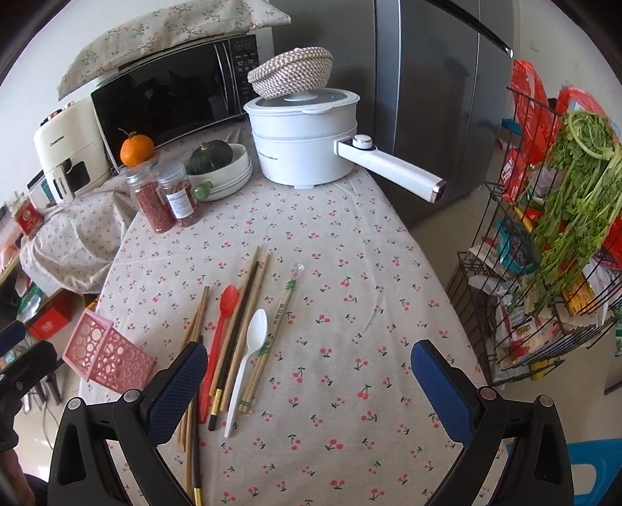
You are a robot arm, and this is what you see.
the surface at x=350, y=466 depth value	17 cm
viewer distance to the surface at x=445, y=205	90 cm
the surface at x=249, y=324 camera depth	29 cm
the surface at x=395, y=231 distance to camera	40 cm
camera depth of the surface at x=283, y=74	36 cm
depth of the surface at x=511, y=188	28 cm
distance camera to the surface at x=297, y=156	43 cm
